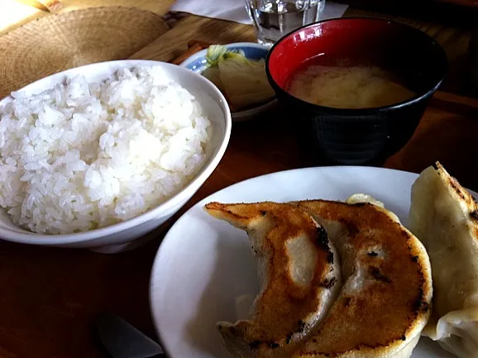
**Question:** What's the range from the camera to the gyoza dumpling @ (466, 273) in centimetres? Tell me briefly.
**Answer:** Depth: 35.5 centimetres.

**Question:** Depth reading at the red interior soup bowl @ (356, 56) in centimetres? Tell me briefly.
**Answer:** Somewhere near 48.1 centimetres.

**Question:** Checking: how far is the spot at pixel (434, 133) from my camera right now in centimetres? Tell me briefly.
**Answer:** About 49.2 centimetres from the camera.

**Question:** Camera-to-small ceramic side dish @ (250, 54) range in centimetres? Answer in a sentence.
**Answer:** It's roughly 57.8 centimetres from the lens.

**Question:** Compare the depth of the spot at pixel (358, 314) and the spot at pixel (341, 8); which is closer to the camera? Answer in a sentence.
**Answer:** That's the spot at pixel (358, 314).

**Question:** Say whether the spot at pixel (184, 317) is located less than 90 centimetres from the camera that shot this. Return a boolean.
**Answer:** True

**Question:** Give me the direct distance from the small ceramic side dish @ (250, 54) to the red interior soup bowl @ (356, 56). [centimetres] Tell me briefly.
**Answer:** 12.2 centimetres

